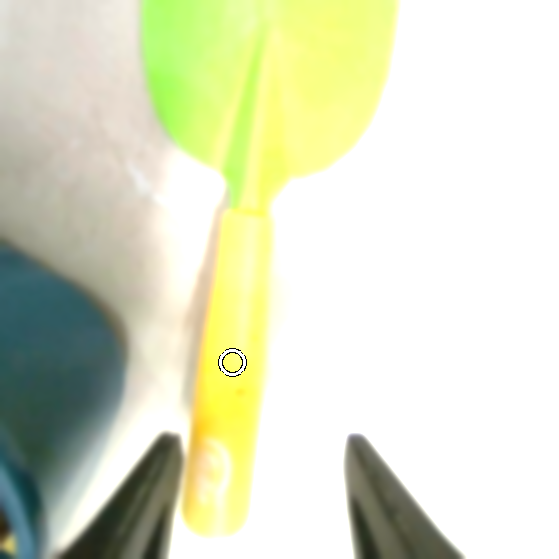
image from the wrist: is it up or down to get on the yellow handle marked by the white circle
up
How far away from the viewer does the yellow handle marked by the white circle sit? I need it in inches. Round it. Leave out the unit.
4
